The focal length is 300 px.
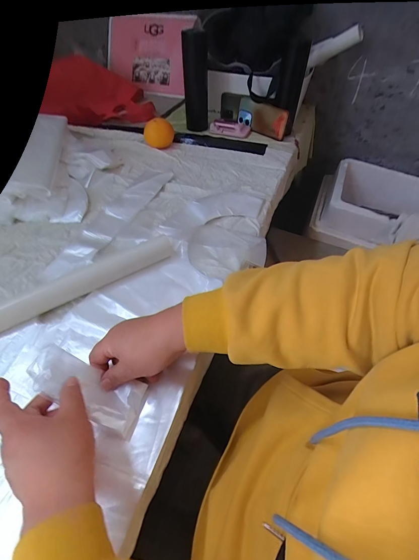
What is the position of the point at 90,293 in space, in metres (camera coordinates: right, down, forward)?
(-0.182, 0.020, 0.455)

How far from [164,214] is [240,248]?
17.5 cm

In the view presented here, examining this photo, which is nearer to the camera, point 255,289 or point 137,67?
point 255,289

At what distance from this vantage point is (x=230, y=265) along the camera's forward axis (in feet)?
1.643

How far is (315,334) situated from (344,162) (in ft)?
2.789

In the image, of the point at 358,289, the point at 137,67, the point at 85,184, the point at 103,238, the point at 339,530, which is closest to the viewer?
the point at 339,530

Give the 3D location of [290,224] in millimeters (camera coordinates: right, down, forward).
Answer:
(346, -238, 1269)

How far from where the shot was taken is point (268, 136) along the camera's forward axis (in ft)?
2.565

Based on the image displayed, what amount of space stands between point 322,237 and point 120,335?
0.743m

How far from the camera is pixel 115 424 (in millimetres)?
326

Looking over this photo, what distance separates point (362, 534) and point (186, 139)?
799 millimetres

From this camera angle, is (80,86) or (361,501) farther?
(80,86)

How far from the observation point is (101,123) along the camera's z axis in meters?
0.845

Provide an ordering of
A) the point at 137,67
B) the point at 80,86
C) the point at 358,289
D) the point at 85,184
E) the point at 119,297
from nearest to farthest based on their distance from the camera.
the point at 358,289 → the point at 119,297 → the point at 85,184 → the point at 80,86 → the point at 137,67

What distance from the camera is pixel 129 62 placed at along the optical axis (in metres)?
1.025

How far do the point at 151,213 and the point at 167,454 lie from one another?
41.7 cm

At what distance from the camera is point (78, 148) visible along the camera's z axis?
0.715 metres

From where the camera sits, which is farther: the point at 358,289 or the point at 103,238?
the point at 103,238

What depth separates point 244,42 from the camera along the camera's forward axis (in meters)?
0.806

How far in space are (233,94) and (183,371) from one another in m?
0.727

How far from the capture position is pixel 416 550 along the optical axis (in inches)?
5.93

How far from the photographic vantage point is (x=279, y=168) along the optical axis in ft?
2.254

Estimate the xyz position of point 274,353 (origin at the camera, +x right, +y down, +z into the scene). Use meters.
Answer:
(0.065, 0.073, 0.297)
